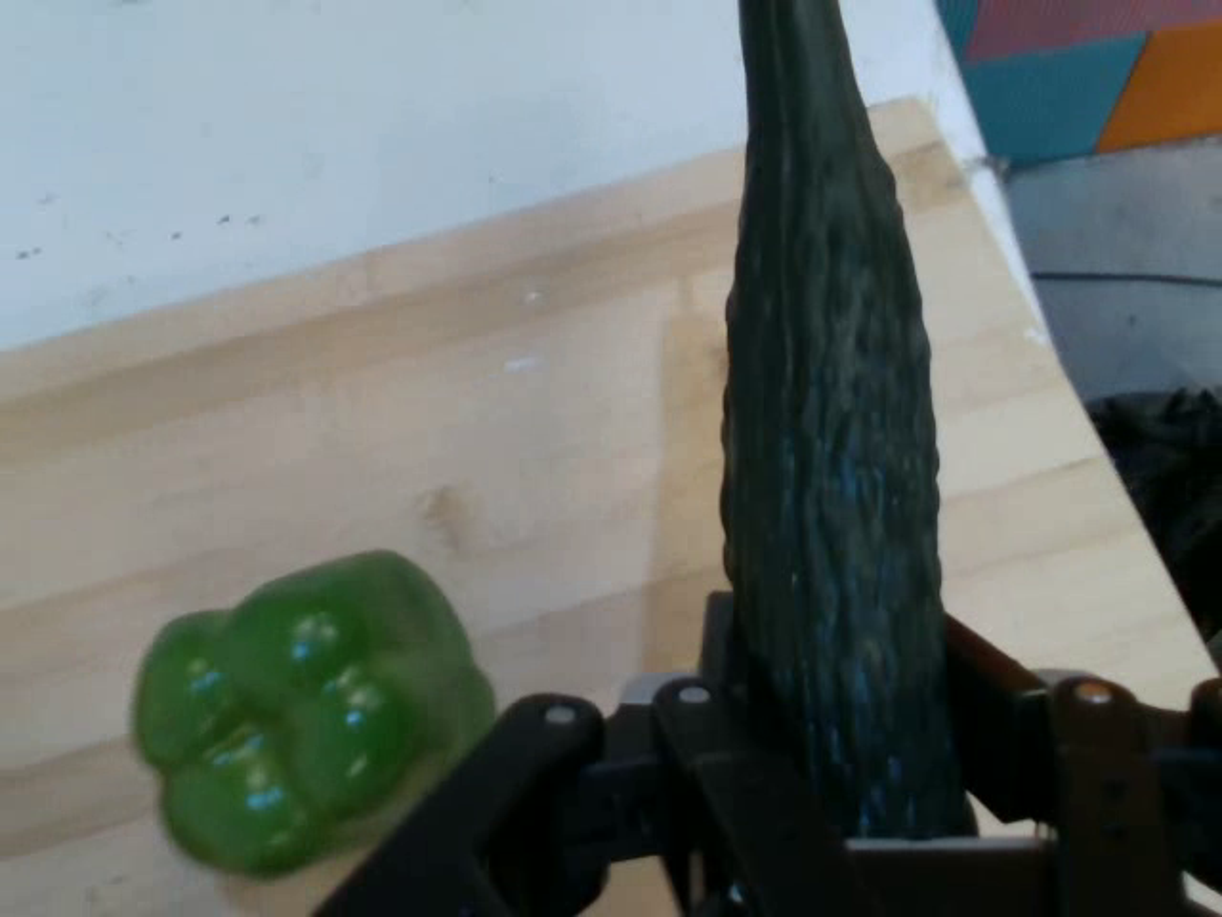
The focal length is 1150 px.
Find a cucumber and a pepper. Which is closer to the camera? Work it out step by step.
Cucumber: pixel (831, 442), depth ≈ 14.9 cm
Pepper: pixel (306, 711), depth ≈ 24.4 cm
Comparison: 14.9 < 24.4
Answer: cucumber
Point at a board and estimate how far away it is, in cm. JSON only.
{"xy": [384, 442], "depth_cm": 35.7}
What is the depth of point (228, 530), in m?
0.35
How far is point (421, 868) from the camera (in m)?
0.10
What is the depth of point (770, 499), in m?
0.15
